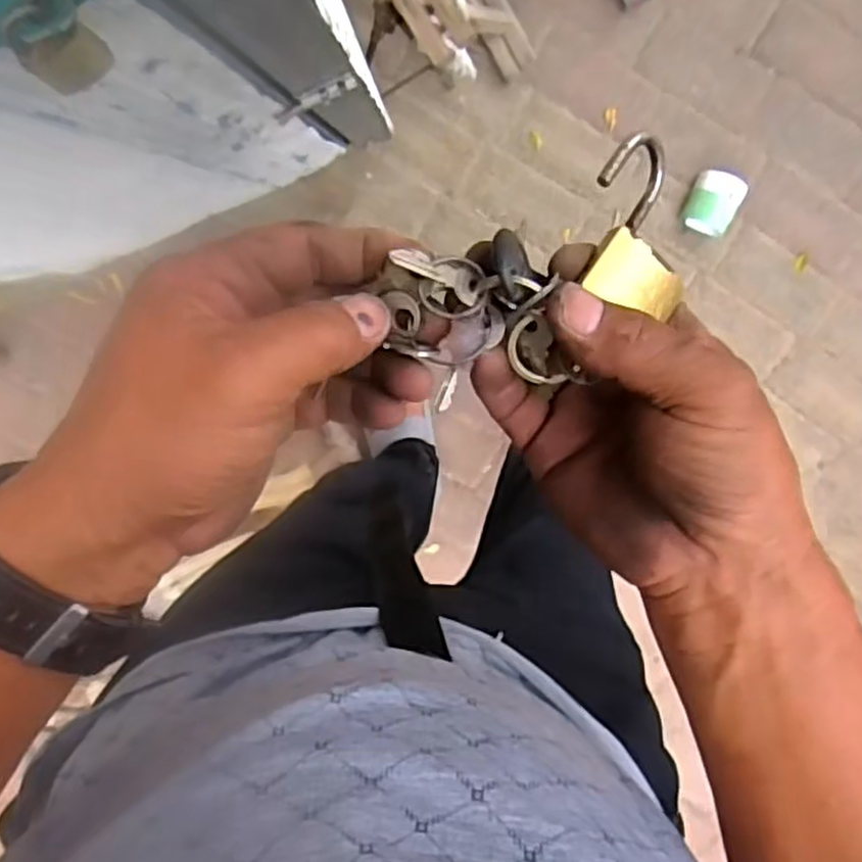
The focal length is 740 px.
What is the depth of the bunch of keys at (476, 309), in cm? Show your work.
Edge pixels: (390, 316), (560, 281)
True span ≈ 6.2 cm
Span in pixels = √((560 − 390)² + (316 − 281)²) = 174 px
Depth = focal length × true span / span in pixels = 740 × 6.2 / 174 = 26.4 cm
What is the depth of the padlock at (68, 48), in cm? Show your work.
Edge pixels: (14, 16), (102, 78)
True span ≈ 3.8 cm
Span in pixels = √((102 − 14)² + (78 − 16)²) = 108 px
Depth = focal length × true span / span in pixels = 740 × 3.8 / 108 = 26.0 cm
